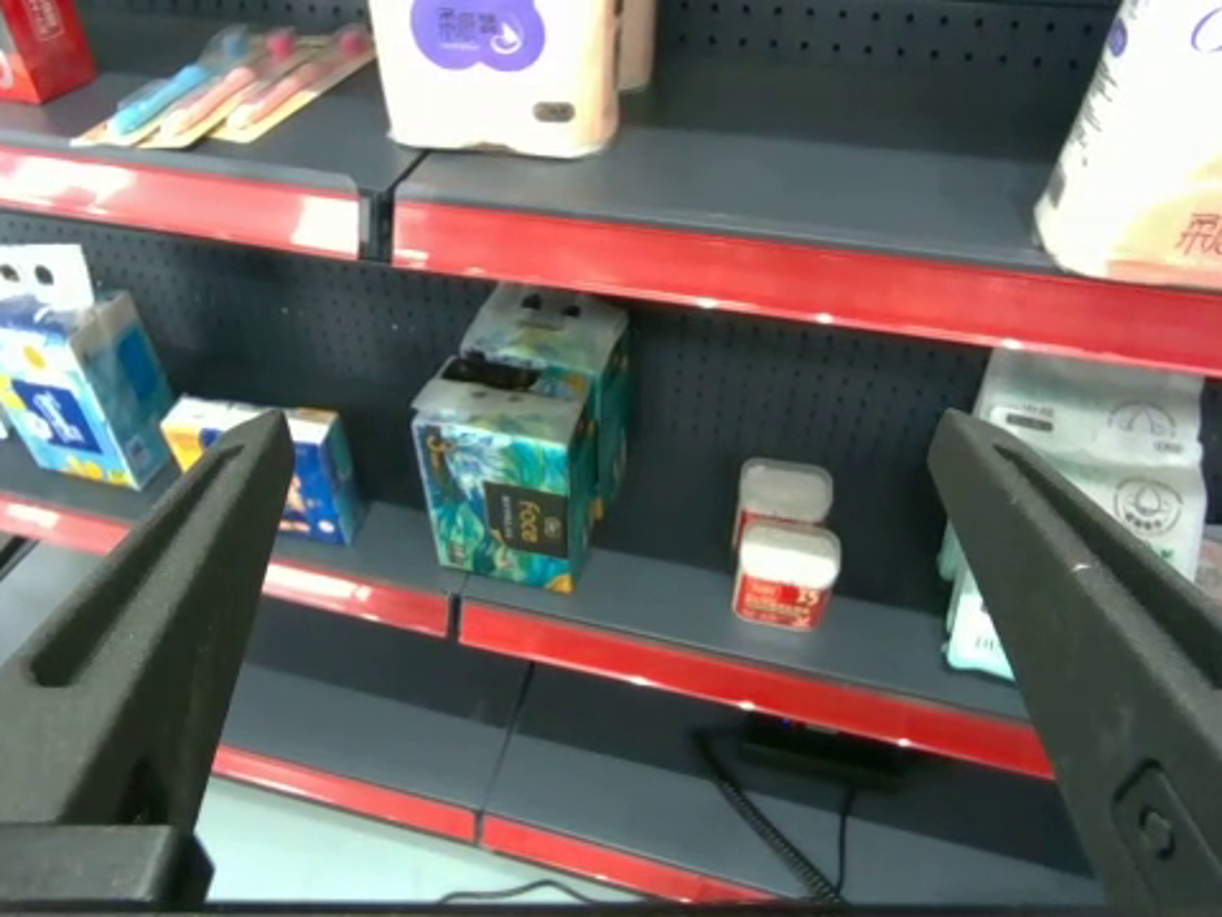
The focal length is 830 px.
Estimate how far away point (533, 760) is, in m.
0.990
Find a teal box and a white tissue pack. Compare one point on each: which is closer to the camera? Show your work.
Teal box: at (500, 416), depth ≈ 66.0 cm
White tissue pack: at (495, 64), depth ≈ 50.7 cm
Compare the depths: 50.7 < 66.0
Closer to the camera: white tissue pack
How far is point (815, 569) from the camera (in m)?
0.692
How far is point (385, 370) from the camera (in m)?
0.948
